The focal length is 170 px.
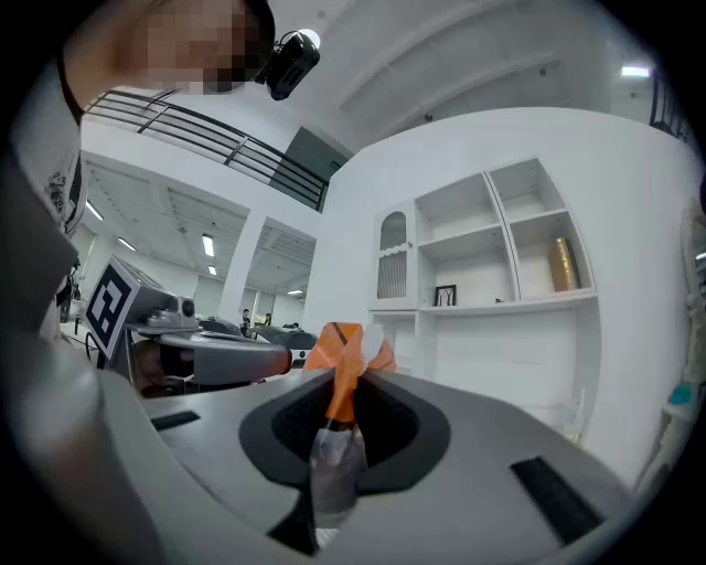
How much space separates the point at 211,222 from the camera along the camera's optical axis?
223.5 cm

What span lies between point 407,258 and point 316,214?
184.9cm

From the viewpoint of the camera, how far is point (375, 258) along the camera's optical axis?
94.1cm

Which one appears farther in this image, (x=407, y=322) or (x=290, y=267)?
(x=290, y=267)

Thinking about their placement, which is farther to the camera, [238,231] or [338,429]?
[238,231]

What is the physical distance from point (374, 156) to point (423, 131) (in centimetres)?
72.0

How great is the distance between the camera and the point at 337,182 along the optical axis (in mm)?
2477

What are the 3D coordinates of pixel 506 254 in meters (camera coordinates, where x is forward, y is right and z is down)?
(0.511, 0.598, -0.100)

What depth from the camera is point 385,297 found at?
81.5cm

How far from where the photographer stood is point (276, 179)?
219.9 centimetres

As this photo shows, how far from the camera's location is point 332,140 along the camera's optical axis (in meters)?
2.476

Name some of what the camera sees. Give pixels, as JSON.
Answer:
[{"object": "pack", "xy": [346, 349]}]

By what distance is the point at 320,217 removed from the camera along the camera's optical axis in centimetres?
226.8

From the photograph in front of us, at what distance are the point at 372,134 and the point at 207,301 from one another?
6400mm

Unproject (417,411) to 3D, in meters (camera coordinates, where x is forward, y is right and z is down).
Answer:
(0.055, 0.026, 0.053)

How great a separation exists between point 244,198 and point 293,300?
16.543 ft

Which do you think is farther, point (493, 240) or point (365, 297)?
point (365, 297)

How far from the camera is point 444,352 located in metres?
0.732
